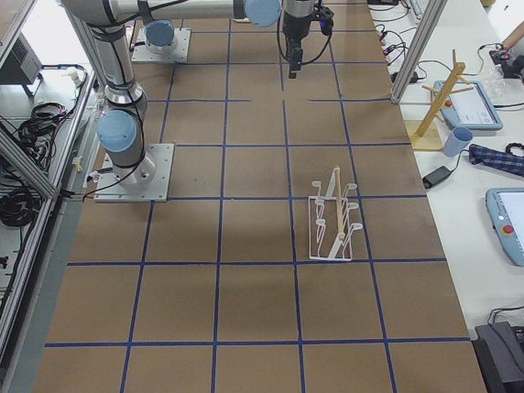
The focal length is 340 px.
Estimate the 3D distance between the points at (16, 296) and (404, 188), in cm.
185.9
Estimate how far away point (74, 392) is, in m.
0.886
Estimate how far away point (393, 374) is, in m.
0.900
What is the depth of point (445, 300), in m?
0.998
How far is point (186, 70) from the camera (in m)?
1.513
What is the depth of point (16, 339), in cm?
172.4
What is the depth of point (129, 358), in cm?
92.7
